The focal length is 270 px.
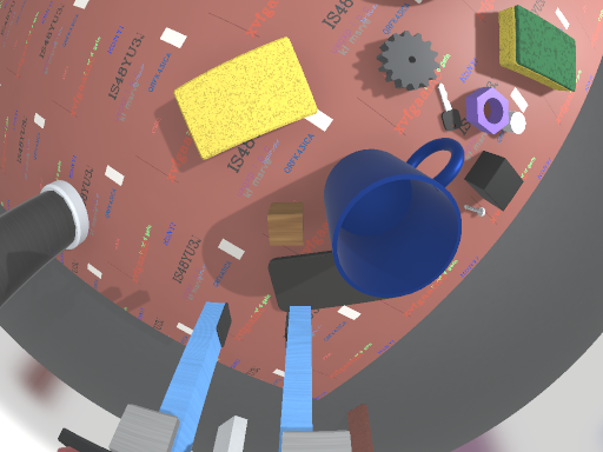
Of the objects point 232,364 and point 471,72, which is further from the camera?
point 232,364

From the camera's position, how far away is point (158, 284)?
11.65 inches

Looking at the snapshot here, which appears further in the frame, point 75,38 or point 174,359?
point 174,359

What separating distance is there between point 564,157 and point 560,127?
151.0 centimetres

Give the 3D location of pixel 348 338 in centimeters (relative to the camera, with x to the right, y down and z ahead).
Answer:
(6.0, 14.5, 32.4)

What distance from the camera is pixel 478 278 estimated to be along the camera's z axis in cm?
134.7

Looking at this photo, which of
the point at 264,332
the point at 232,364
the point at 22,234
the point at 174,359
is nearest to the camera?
the point at 22,234

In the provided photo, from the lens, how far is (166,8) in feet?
0.56

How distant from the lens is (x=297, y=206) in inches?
9.38

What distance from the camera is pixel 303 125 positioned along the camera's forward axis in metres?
0.22

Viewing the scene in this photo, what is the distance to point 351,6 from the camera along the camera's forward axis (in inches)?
6.83

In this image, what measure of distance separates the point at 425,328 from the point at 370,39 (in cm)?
171.8

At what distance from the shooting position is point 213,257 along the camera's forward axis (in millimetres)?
277

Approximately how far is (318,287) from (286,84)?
0.652ft

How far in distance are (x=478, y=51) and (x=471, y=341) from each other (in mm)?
2052

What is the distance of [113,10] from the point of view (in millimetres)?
164

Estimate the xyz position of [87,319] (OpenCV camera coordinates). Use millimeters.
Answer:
(-1731, 758, 1615)

